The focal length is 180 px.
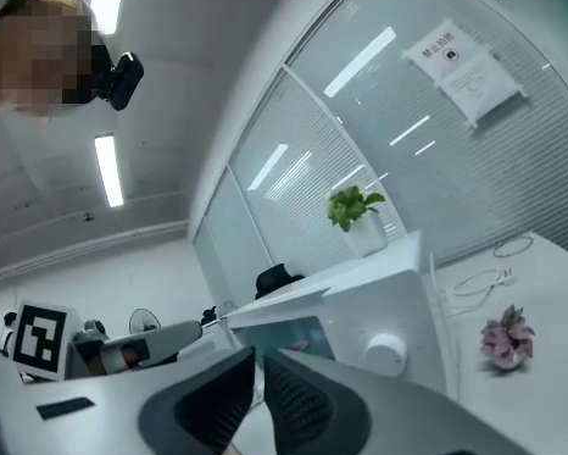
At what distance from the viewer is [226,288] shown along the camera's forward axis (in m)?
2.553

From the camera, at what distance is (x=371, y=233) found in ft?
1.028

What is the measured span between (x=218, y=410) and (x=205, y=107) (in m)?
2.783

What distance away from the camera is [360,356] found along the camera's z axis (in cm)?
15.1

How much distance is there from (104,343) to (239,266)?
2.089 m

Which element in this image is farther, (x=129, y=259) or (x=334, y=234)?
(x=129, y=259)

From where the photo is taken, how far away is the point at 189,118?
2391mm

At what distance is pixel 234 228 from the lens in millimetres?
2040

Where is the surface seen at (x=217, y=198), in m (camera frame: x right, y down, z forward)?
(-0.827, -0.384, 2.230)

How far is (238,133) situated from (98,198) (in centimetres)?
290.1

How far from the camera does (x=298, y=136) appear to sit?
4.046 ft

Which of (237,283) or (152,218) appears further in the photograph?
(152,218)

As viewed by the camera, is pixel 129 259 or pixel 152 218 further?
pixel 152 218

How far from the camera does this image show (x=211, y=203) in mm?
2385

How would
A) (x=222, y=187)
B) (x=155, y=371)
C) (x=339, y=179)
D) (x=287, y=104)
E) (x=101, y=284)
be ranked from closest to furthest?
(x=155, y=371), (x=339, y=179), (x=287, y=104), (x=222, y=187), (x=101, y=284)

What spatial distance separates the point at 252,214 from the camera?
173.8 centimetres

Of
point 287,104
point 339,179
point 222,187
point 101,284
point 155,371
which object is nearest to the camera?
point 155,371

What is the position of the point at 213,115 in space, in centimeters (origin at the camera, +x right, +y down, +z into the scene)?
(-78.9, -135.4, 196.2)

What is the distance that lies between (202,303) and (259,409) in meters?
3.227

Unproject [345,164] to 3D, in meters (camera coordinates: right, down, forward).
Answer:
(0.351, -0.365, 1.033)

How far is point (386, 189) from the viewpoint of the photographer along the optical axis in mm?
896

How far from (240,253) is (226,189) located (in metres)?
0.745

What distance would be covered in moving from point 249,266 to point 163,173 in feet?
8.416
